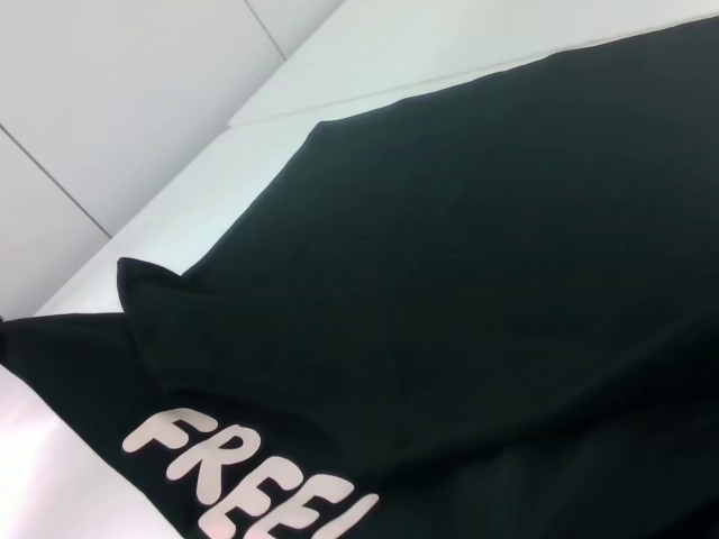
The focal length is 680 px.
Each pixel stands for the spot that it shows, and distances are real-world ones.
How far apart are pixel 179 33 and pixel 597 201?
75.6cm

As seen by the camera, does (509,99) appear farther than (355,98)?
No

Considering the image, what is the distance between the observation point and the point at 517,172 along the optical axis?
0.455 m

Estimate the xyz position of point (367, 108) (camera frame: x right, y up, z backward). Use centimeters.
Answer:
(0.1, 16.9, -70.4)

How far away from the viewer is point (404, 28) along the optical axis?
0.830m

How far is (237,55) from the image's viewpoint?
1.024 m

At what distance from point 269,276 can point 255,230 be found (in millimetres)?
93

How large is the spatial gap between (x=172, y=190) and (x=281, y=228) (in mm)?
353

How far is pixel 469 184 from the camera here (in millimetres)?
474

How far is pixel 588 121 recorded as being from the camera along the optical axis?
0.454 meters

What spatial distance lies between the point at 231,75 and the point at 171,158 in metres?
0.158

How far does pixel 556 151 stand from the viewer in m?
0.449

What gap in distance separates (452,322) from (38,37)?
2.404ft

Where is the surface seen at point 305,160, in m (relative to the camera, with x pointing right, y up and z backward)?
(-0.062, 0.113, -0.688)

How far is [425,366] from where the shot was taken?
364 millimetres

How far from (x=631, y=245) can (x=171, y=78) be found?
0.786m

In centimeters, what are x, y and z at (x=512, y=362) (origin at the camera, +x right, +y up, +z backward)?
(7.2, -4.5, -33.6)

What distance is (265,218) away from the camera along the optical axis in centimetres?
63.0

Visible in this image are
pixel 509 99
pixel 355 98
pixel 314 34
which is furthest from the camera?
pixel 314 34

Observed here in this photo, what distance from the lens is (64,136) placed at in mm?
893

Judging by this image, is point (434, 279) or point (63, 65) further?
point (63, 65)

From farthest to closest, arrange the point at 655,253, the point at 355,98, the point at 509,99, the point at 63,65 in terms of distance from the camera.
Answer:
the point at 63,65, the point at 355,98, the point at 509,99, the point at 655,253

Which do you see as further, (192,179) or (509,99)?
(192,179)
